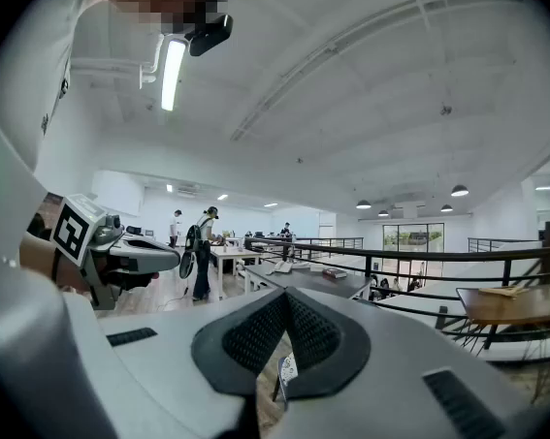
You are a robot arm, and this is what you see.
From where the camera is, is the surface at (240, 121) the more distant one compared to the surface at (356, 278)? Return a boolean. True
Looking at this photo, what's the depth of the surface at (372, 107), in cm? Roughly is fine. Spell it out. One hundred ninety-nine centimetres
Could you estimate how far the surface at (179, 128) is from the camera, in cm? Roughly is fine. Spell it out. Two hundred sixty-seven centimetres
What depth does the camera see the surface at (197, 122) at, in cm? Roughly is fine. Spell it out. Two hundred sixty-seven centimetres
